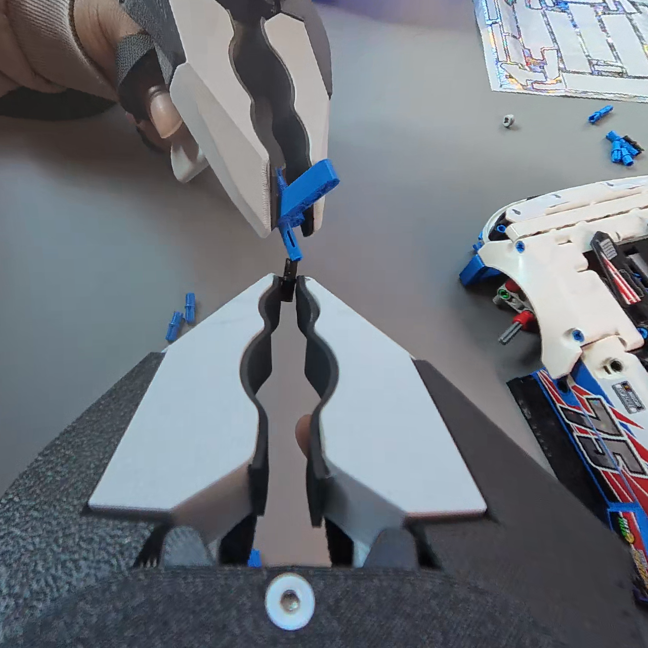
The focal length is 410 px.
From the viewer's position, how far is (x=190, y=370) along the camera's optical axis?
0.291 ft

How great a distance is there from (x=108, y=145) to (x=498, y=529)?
294mm

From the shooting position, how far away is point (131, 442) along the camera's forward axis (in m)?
0.072

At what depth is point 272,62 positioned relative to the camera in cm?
16.6

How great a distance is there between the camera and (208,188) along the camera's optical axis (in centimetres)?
24.9

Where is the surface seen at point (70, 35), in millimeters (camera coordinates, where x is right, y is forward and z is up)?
(-134, 201, 151)

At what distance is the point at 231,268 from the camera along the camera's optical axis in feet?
0.746

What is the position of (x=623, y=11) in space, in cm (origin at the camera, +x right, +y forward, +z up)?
(26.5, 38.3, 28.0)

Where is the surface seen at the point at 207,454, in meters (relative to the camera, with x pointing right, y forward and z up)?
(-0.021, 0.071, -0.023)

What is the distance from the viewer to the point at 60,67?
22.0cm

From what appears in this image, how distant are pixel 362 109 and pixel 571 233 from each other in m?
0.170

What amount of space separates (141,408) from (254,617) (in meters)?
0.045

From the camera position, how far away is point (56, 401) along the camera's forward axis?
0.185m

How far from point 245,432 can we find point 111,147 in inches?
10.06

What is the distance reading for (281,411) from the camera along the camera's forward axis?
7.79 inches

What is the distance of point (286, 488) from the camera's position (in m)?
0.184
